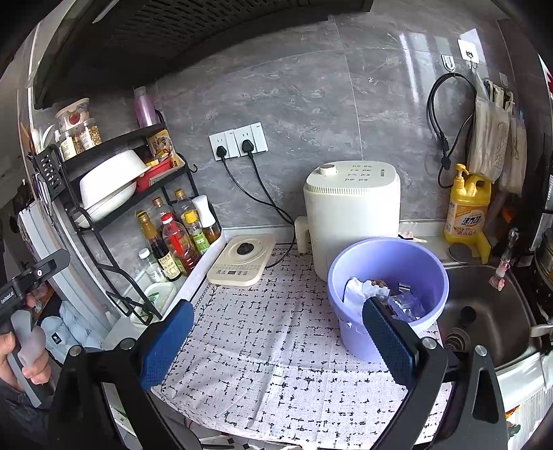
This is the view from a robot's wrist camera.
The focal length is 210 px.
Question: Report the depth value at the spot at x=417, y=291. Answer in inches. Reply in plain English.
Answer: The camera sees the spot at x=417, y=291 at a depth of 12.6 inches.

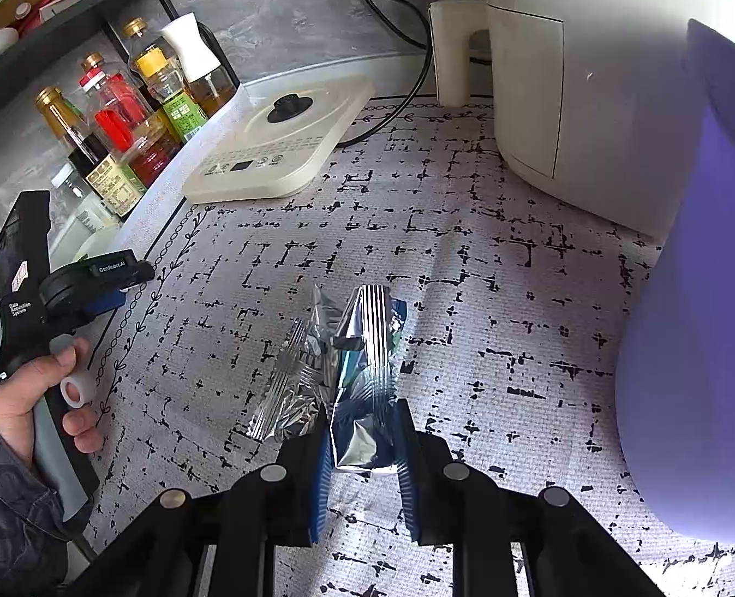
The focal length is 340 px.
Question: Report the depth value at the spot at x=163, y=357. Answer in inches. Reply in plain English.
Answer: The camera sees the spot at x=163, y=357 at a depth of 8.9 inches.

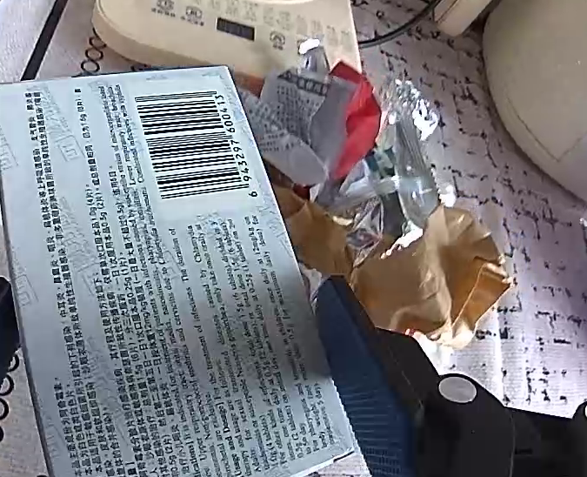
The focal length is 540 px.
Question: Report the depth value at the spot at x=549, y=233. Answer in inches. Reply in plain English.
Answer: The camera sees the spot at x=549, y=233 at a depth of 15.4 inches.

